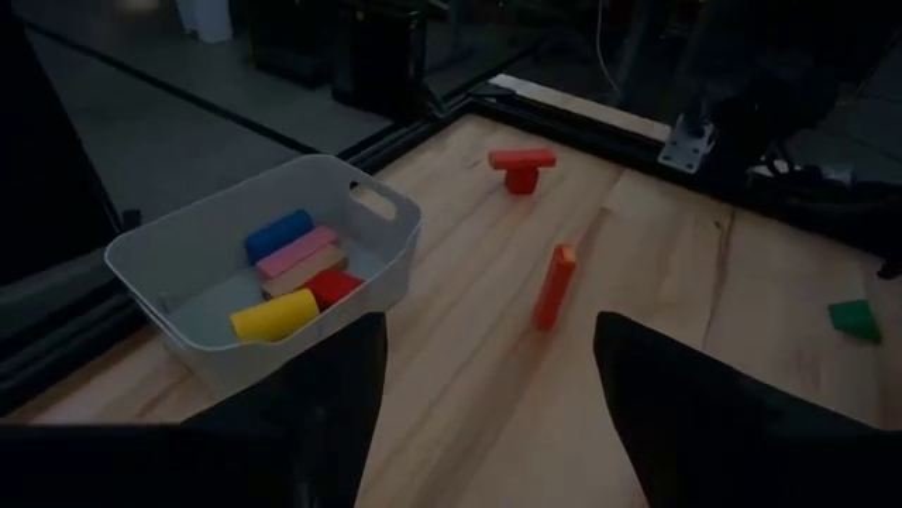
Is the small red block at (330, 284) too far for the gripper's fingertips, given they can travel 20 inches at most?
no
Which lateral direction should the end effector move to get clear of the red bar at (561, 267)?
left
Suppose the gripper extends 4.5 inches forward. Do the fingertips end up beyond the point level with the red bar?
no
